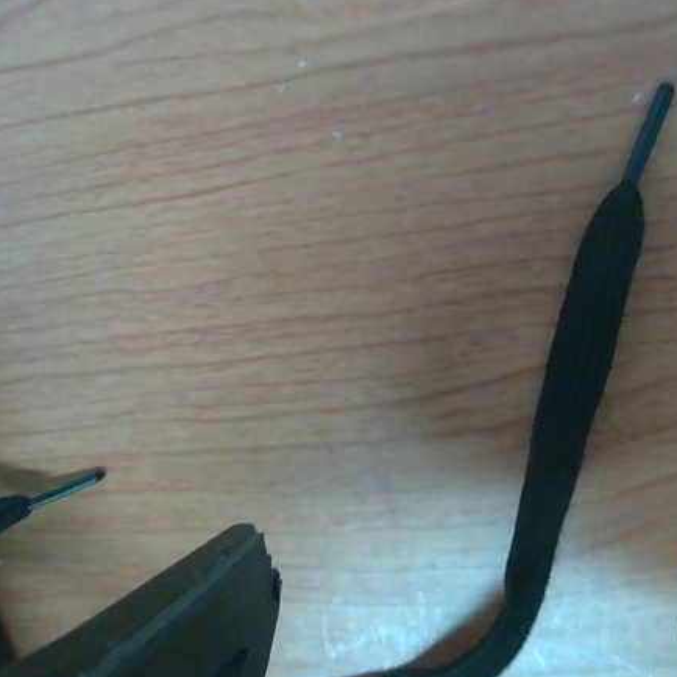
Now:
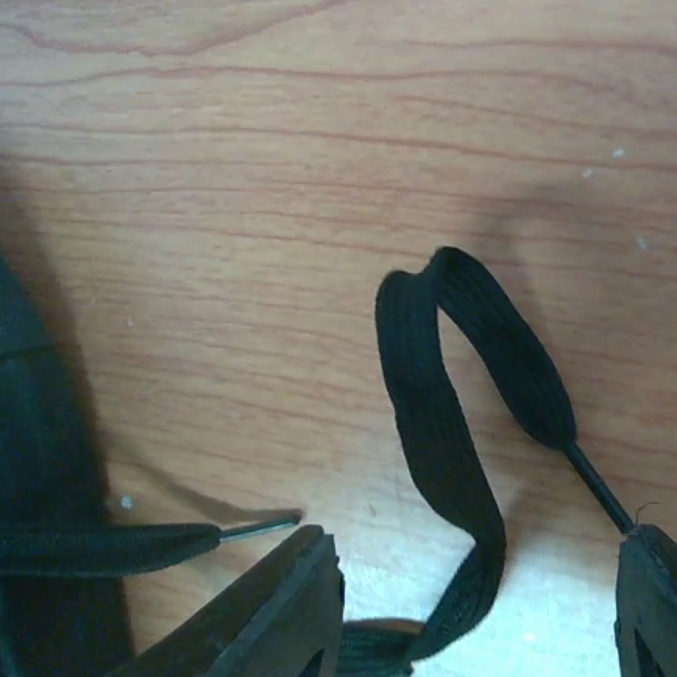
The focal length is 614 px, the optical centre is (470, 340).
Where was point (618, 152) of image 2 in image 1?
[301, 63]
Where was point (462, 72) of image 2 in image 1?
[165, 30]
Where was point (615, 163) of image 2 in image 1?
[300, 73]
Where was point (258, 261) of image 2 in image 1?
[38, 243]
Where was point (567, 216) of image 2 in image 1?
[274, 130]
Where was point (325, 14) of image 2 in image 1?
[42, 7]
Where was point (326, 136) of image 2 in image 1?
[69, 115]
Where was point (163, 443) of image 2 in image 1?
out of view
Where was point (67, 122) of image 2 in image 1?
out of view
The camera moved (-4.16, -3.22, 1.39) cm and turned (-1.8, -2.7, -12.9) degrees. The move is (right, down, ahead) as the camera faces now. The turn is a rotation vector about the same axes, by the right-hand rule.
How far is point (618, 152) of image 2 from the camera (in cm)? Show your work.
In image 1: (301, 63)
Lens distortion: small
Without the rotation = (301, 63) rotated by (1.8, 2.7, 12.9) degrees = (397, 14)
Parallax in x = 397 − 618 = -221 px
Pixels from centre = 397 − 470 = -73 px
Depth = (focal length × move right − pixels from centre × move ahead) ÷ parallax = (614 × (-4.16) − (-73) × 1.39) ÷ (-221) = (-2554.24 − (-101.47)) ÷ (-221) = -2452.77 ÷ (-221) = 11.1 cm
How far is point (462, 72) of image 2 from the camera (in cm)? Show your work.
In image 1: (165, 30)
Lens distortion: small
Without the rotation = (165, 30) rotated by (1.8, 2.7, 12.9) degrees = (273, -46)
Parallax in x = 273 − 462 = -189 px
Pixels from centre = 273 − 470 = -197 px
Depth = (focal length × move right − pixels from centre × move ahead) ÷ parallax = (614 × (-4.16) − (-197) × 1.39) ÷ (-189) = (-2554.24 − (-273.83)) ÷ (-189) = -2280.41 ÷ (-189) = 12.1 cm
